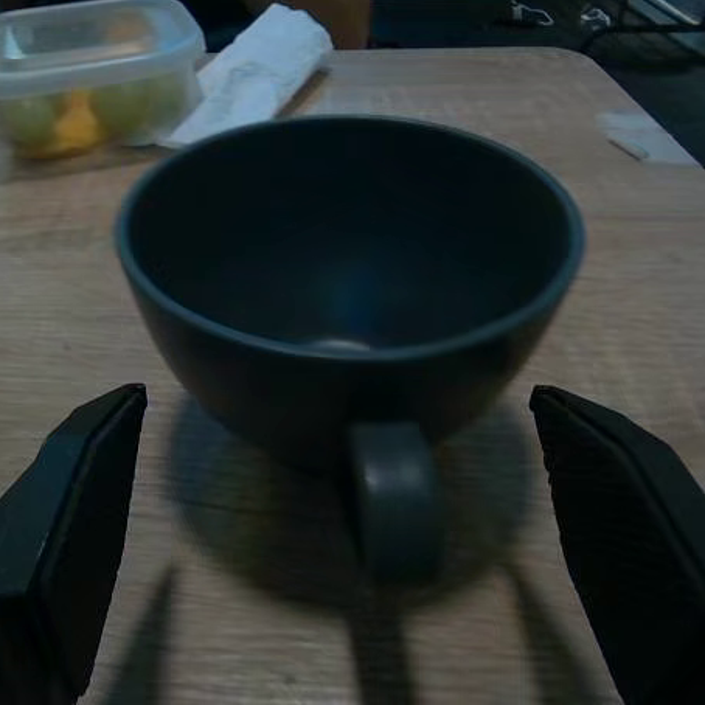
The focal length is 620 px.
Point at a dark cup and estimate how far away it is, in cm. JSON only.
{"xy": [348, 263], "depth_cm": 18.3}
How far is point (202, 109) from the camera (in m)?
0.316
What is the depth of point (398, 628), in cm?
13.6
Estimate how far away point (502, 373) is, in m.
0.113
